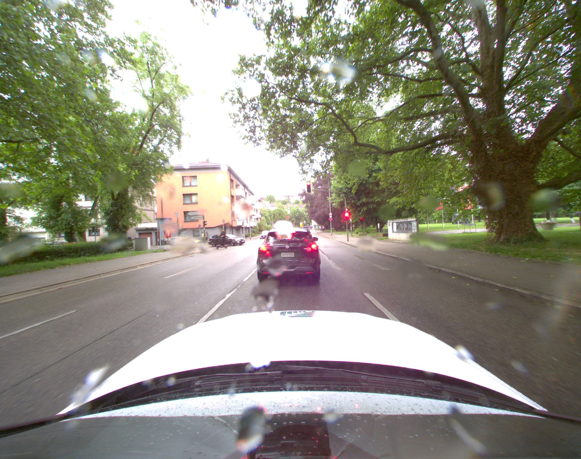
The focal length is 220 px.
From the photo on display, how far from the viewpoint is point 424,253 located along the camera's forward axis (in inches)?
413

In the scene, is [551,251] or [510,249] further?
[510,249]

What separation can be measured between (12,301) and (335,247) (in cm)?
1576

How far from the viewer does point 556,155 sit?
14.9 m

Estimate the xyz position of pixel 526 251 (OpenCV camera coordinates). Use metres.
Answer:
(8.68, 0.87, 8.14)

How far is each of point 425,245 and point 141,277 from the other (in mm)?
14932

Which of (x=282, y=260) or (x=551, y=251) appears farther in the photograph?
(x=551, y=251)

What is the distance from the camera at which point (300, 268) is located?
5.81 m

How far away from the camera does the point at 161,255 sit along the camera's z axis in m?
15.2

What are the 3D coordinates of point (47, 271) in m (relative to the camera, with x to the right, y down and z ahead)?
(-10.61, 1.84, 9.32)

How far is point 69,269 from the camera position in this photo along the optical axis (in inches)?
398

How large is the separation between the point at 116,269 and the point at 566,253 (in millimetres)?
17196

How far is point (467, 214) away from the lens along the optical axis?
65.2 ft

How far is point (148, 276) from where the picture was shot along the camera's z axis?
841 cm

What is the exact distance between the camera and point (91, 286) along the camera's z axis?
7.11 meters

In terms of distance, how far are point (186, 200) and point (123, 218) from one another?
58.8 ft

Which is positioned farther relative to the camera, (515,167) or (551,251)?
(515,167)

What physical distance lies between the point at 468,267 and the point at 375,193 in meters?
26.8

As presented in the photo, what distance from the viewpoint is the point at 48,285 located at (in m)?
7.05

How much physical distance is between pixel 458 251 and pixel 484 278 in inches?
203

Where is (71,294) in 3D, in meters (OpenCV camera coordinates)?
(-6.51, 1.91, 6.36)

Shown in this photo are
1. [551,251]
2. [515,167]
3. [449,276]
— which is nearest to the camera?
[449,276]

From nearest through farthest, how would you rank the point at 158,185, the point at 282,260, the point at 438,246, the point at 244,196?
the point at 282,260 < the point at 438,246 < the point at 158,185 < the point at 244,196
